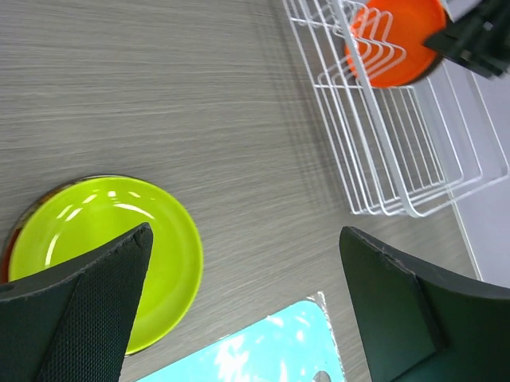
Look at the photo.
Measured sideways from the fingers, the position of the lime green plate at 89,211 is 0.14 m left.
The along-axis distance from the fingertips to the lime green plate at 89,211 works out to 0.08 m.
